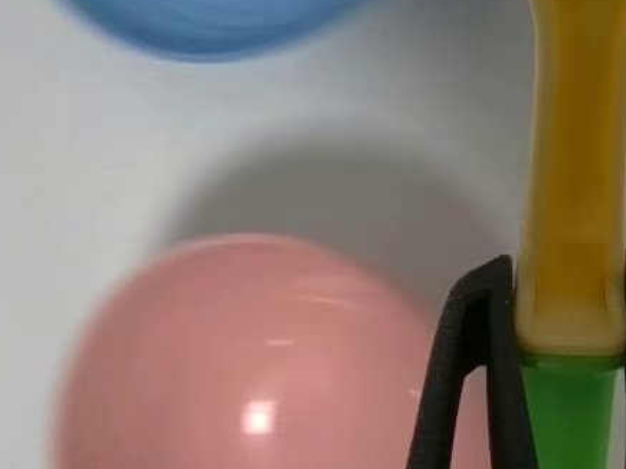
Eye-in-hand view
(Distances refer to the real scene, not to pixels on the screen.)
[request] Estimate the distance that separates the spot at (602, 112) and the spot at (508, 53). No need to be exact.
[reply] They're about 21 cm apart.
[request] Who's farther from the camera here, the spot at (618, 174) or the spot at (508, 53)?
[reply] The spot at (508, 53).
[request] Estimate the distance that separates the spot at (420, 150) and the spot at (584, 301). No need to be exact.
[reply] Close to 22 cm.
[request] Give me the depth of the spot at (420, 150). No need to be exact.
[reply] Its depth is about 32 cm.
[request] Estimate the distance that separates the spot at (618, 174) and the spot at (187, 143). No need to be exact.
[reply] About 28 cm apart.
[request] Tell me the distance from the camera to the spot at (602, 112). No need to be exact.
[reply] 10 cm or so.
